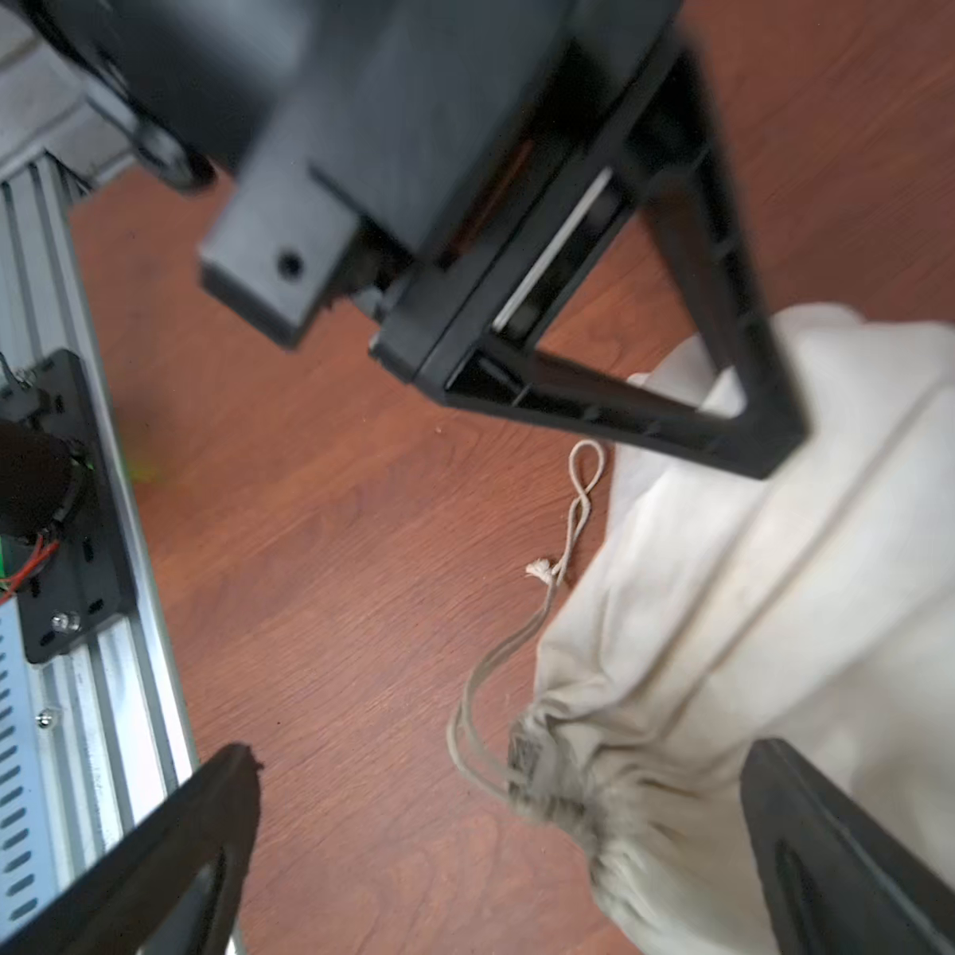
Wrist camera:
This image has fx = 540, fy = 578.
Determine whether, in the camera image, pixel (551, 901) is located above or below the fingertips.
below
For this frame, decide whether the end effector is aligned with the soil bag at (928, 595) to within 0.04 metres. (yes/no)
no
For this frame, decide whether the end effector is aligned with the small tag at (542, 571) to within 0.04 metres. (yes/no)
no
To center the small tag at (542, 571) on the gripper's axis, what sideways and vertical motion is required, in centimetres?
right by 1.6 centimetres; down by 7.6 centimetres
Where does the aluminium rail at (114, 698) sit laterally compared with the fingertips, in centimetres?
left by 22.6 centimetres
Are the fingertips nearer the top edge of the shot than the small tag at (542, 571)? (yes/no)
no
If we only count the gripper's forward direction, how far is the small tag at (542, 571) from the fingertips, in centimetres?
15.8 centimetres
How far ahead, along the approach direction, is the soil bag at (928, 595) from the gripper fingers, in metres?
0.033 metres
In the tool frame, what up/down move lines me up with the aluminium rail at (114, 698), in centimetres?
down by 15.8 centimetres
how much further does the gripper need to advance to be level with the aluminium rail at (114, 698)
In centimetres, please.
15.5 centimetres
